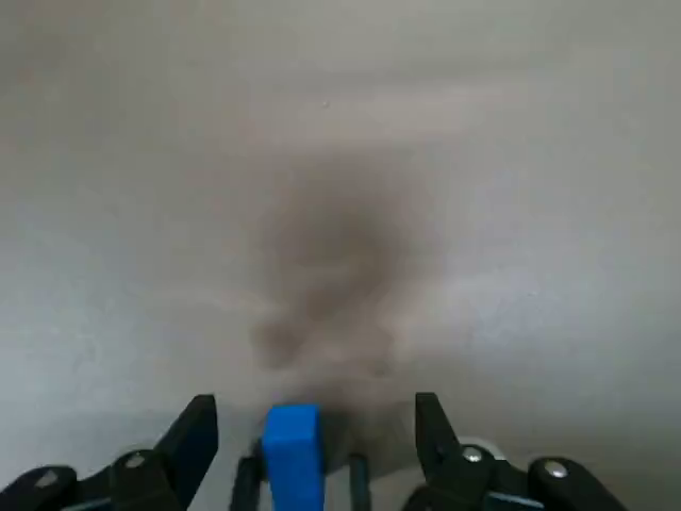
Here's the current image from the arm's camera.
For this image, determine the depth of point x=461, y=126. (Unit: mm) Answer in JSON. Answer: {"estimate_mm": 142}
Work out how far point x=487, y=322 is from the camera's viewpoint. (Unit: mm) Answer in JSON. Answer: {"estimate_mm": 163}
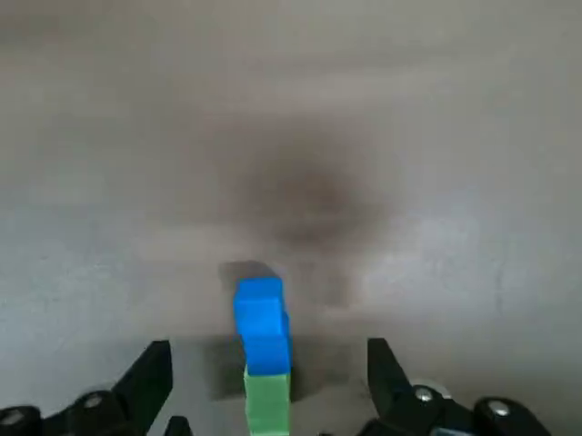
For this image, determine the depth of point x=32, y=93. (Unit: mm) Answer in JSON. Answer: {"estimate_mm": 141}
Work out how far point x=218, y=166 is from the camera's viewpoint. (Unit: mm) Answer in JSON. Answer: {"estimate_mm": 148}
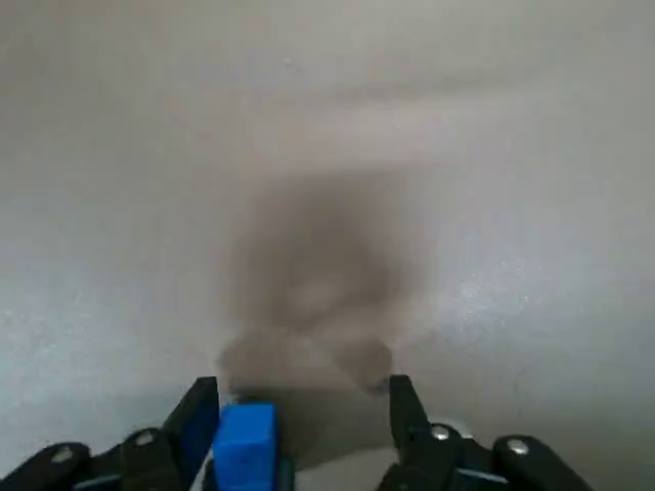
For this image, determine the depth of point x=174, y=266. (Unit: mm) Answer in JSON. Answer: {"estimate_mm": 142}
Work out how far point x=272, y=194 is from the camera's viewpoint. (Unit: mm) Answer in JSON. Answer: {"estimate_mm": 135}
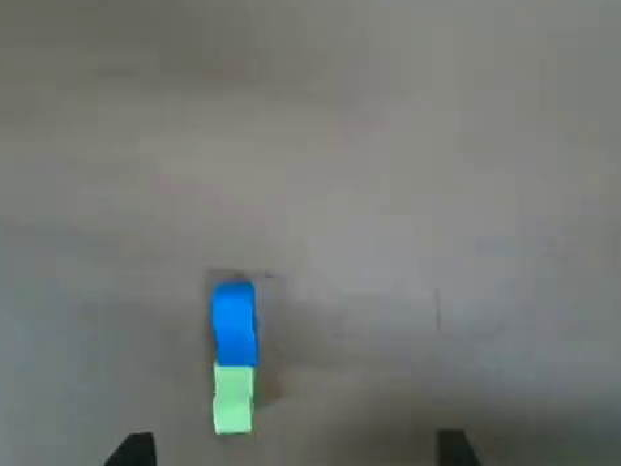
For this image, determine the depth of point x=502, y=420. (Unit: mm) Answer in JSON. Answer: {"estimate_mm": 289}
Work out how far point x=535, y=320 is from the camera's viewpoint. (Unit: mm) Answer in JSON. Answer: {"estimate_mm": 277}
